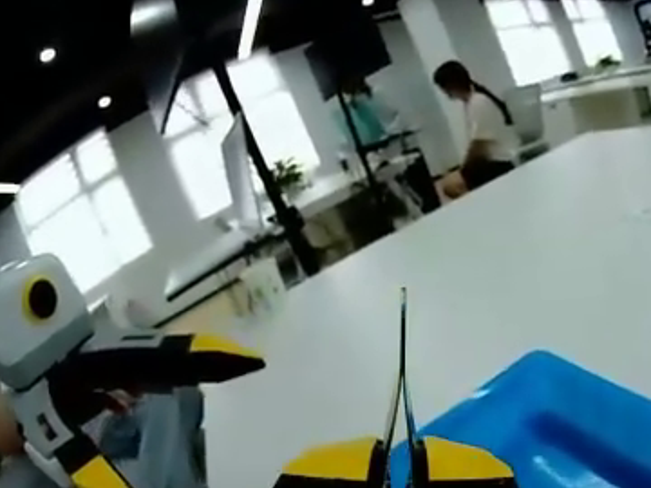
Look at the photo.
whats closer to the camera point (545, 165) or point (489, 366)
Point (489, 366)
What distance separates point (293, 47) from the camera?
Roughly 4.25 m
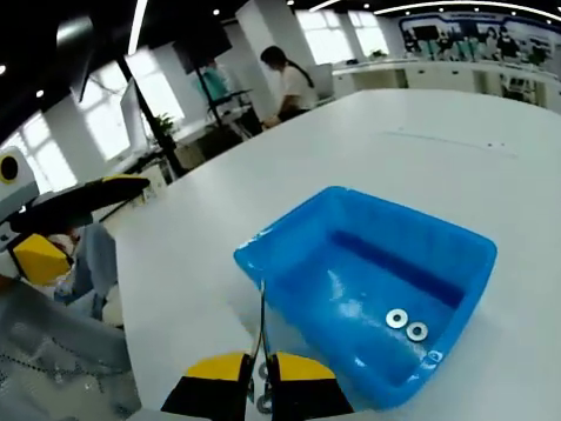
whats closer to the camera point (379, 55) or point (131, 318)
Point (131, 318)
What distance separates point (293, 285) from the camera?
Roughly 0.22 m
